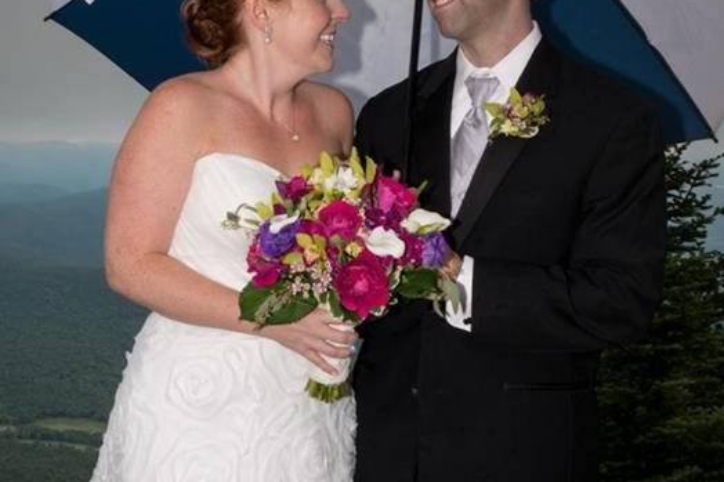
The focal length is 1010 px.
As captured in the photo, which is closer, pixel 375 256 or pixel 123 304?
pixel 375 256

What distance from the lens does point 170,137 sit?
6.66ft

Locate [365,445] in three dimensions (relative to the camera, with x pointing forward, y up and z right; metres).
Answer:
(2.08, -0.41, 0.00)

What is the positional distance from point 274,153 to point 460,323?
58 centimetres

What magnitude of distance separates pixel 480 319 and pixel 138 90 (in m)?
7.86

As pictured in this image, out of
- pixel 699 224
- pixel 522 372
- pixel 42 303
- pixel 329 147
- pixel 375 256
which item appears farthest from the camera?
pixel 42 303

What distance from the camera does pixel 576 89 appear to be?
1983 millimetres

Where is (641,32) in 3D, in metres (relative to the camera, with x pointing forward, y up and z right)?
(2.65, 0.54, 0.71)

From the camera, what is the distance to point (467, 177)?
200 cm

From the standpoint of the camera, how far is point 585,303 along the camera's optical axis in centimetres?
185

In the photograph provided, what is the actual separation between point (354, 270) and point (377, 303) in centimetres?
6

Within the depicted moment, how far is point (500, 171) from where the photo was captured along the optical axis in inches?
75.7

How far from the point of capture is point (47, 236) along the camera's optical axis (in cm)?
1102

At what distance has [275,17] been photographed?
2132mm

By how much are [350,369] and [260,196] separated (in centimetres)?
41

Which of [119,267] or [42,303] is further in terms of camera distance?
[42,303]

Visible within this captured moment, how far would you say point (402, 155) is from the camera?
6.91ft

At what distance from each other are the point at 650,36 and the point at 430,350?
1172 mm

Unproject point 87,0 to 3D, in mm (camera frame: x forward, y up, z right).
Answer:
(2595, 642, -731)

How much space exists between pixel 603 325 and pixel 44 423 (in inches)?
349

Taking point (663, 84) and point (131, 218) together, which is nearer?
point (131, 218)

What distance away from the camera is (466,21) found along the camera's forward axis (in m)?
2.06

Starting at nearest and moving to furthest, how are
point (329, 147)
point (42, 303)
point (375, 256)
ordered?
point (375, 256) → point (329, 147) → point (42, 303)
